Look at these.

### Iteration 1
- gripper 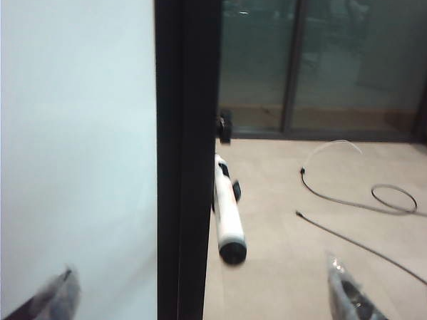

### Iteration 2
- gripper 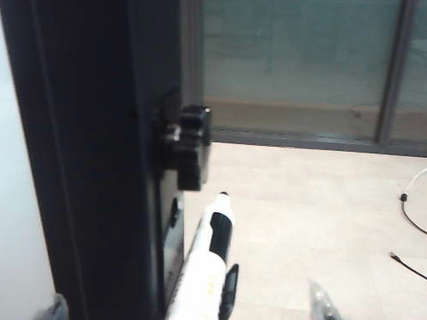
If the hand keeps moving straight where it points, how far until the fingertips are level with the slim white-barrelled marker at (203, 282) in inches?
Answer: 0.7 in
